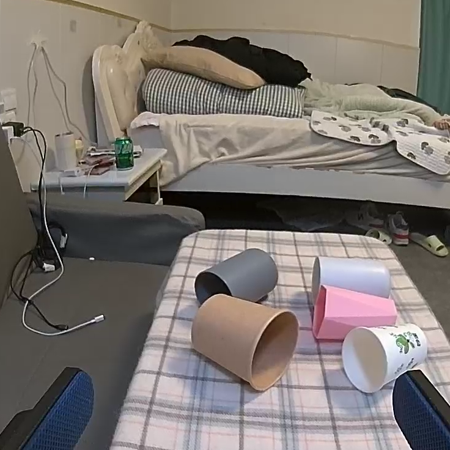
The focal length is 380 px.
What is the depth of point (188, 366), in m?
0.419
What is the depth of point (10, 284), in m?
0.866
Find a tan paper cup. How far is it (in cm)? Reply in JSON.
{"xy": [247, 337], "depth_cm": 35.5}
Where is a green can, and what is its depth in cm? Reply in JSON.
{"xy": [121, 147], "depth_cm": 122.8}
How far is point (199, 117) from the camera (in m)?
1.689
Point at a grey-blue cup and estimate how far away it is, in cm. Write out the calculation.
Position in the image: (247, 276)
Edge pixels: (196, 277), (278, 274)
Span in pixels = sqrt((278 - 196)**2 + (277 - 274)**2) = 82 px
Real span ~ 11.4 cm
Depth = focal length * real span / span in pixels = 380 * 11.4 / 82 = 52.8 cm
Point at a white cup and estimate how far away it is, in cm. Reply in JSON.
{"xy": [383, 354], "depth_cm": 35.1}
